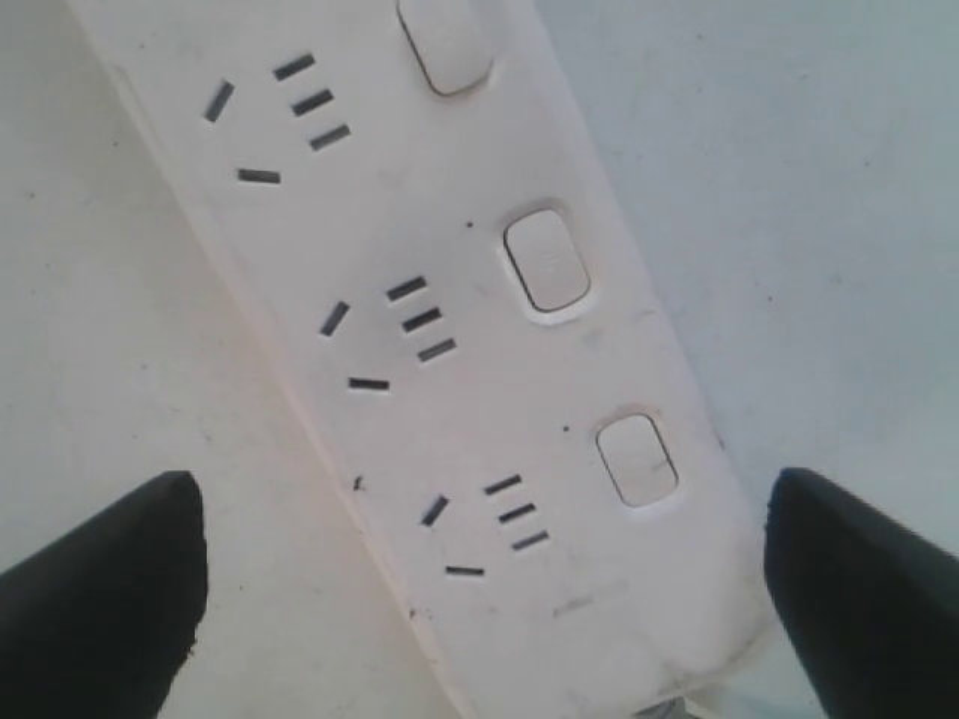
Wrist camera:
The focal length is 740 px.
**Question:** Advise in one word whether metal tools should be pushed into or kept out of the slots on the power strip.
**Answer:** Out

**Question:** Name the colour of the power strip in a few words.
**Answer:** White or off-white.

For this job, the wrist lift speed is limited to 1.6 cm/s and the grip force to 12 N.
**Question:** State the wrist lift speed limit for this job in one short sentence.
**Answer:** The wrist lift speed limit is 1.6 cm/s.

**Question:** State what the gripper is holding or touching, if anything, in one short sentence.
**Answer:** The gripper doesn't appear to be holding anything.

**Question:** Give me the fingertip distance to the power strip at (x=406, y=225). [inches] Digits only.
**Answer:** 2.1

